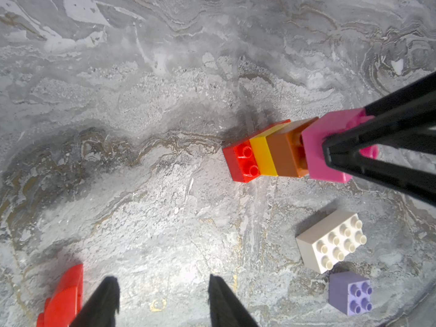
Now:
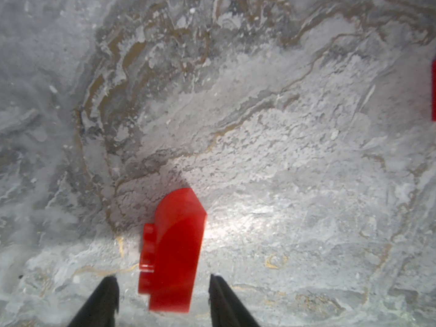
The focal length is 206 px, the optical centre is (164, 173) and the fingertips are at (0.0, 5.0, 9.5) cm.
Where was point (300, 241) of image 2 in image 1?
[172, 286]
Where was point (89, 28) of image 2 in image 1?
out of view
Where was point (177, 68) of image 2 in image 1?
[62, 187]
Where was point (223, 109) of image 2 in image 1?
[97, 207]
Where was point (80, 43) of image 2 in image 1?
out of view
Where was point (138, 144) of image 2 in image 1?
[39, 240]
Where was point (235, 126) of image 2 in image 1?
[108, 216]
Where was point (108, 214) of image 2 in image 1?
[19, 296]
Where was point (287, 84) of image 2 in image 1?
[137, 186]
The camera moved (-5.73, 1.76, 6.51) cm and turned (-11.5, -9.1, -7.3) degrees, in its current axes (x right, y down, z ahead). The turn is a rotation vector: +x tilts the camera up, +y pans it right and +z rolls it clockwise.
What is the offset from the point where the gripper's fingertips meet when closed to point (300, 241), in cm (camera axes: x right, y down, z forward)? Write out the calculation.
In image 1: (172, 286)
Lens distortion: small
Corrected for the turn = (172, 286) rotated by (11.5, 9.1, 7.3) degrees = (192, 240)
Shift in x = 192 - 300 = -108 px
Pixels from centre = 192 - 164 = 28 px
Depth = (focal length * move right - pixels from centre * move ahead) / shift = (206 * (-5.73) - 28 * 6.51) / (-108) = (-1180.38 - 182.28) / (-108) = -1362.66 / (-108) = 12.6 cm
Right of the camera ≈ 8.4 cm
Down from the camera ≈ 4.0 cm
Offset = (right, down, depth) - fingertips = (8.4, 4.0, 12.6) - (0.0, 5.0, 9.5) = (8.4, -1.0, 3.1) cm
Would closing now pinch that exact spot? no
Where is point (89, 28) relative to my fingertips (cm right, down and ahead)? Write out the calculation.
In image 1: out of view, so can't triangulate
Estimated depth ≈ 9.3 cm
Right of the camera ≈ -3.4 cm
Down from the camera ≈ -6.1 cm
Offset = (right, down, depth) - fingertips = (-3.4, -6.1, 9.3) - (0.0, 5.0, 9.5) = (-3.4, -11.1, -0.2) cm
Would closing now pinch that exact spot? no
